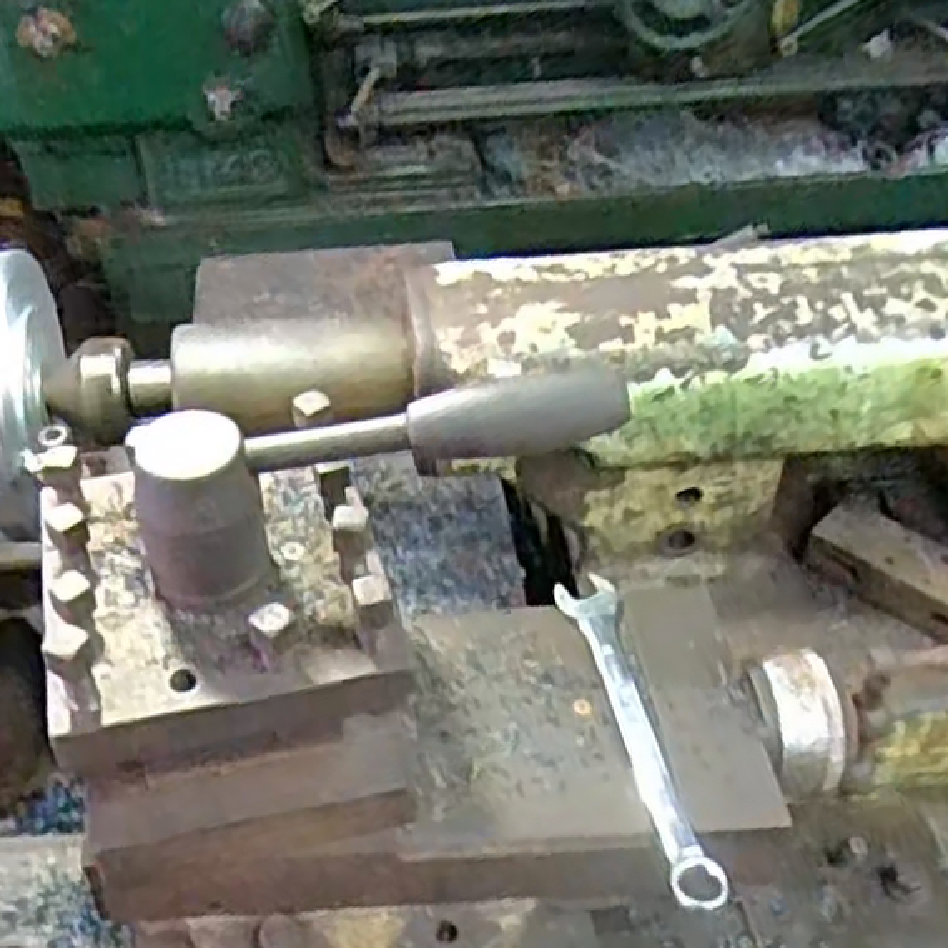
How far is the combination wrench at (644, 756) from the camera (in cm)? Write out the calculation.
Edges: (587, 575), (721, 907)
Actual size across the view ≈ 16.8 cm
Apparent size = √((721 − 587)² + (907 − 575)²) = 358 px
Focal length ≈ 1170 px
Depth = focal length × actual size ÷ apparent size = 1170 × 16.8 ÷ 358 = 54.9 cm
